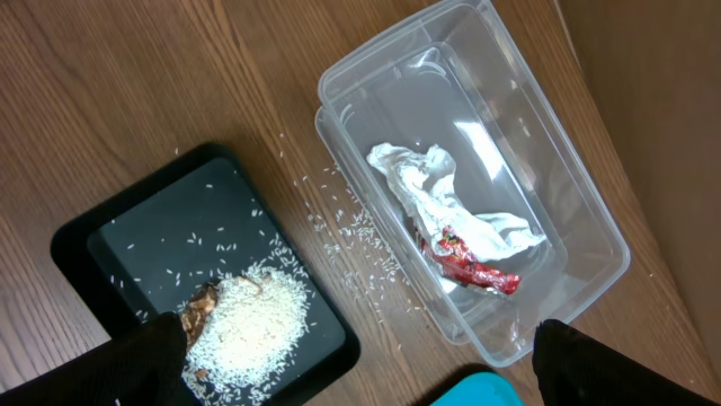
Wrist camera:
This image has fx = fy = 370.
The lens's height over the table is 41 centimeters.
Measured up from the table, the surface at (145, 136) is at 0 centimeters.
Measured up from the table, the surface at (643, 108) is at 5 centimeters.
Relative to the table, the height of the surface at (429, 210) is 6 centimeters.
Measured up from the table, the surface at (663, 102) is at 7 centimeters.
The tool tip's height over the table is 32 centimeters.
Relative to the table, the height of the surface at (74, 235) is 2 centimeters.
